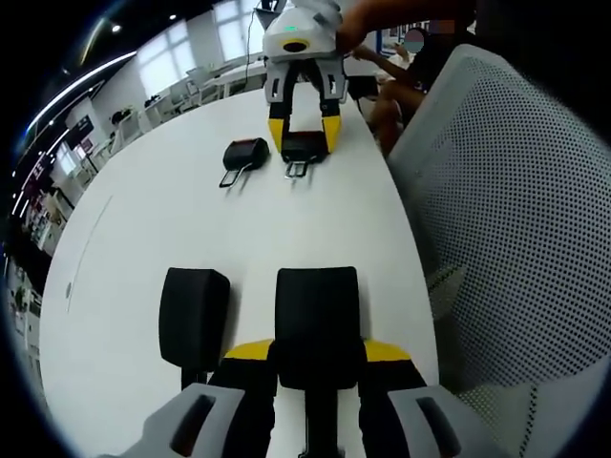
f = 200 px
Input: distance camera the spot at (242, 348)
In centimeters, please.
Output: 8.9cm
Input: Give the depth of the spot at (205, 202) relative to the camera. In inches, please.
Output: 8.1in
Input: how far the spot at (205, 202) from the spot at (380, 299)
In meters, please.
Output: 0.204m
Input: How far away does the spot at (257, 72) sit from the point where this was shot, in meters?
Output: 1.125m
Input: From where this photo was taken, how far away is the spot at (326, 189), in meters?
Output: 0.200m
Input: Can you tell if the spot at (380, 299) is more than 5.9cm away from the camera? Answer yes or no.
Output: yes
